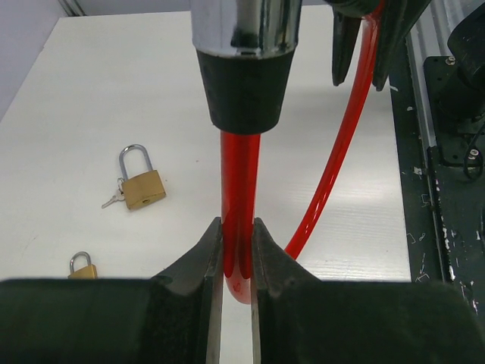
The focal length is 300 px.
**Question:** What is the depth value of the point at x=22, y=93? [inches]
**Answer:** About 22.8 inches from the camera.

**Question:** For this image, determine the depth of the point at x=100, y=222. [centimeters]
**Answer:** Estimated at 43.2 centimeters.

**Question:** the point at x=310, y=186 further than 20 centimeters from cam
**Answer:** Yes.

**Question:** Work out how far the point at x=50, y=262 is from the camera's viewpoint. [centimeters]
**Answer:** Roughly 41.6 centimeters.

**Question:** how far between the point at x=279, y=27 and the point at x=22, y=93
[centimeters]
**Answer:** Estimated: 70.1 centimeters.

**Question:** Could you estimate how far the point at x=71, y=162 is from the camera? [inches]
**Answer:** Maybe 19.2 inches.

